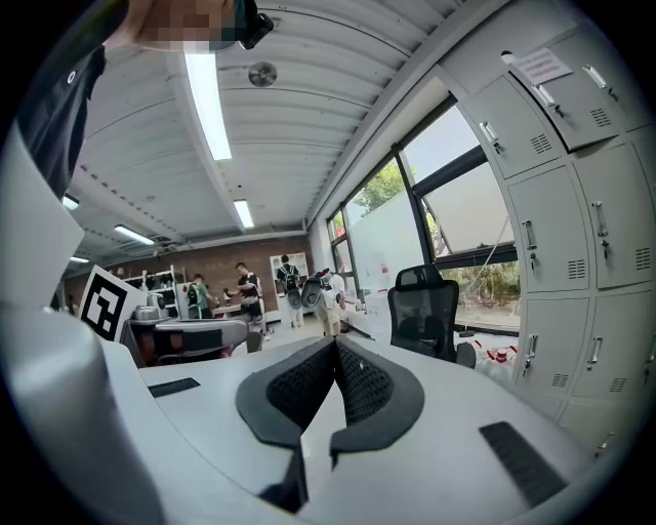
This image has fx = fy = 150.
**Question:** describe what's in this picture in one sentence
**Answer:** A fisheye view over a gripper's dark jaws into a bright room with grey lockers on the right, windows, and several people in the background near a brick wall.

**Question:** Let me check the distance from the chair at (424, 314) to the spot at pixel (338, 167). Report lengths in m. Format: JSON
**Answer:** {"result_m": 2.27}

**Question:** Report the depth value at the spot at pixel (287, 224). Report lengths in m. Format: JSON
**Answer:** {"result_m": 4.45}

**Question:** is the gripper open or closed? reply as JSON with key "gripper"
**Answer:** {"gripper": "closed"}

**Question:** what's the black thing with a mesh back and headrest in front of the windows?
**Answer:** It's an office chair.

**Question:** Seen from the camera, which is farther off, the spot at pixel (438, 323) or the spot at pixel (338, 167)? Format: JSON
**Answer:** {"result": "spot at pixel (338, 167)"}

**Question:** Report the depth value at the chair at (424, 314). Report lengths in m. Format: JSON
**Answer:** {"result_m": 0.93}

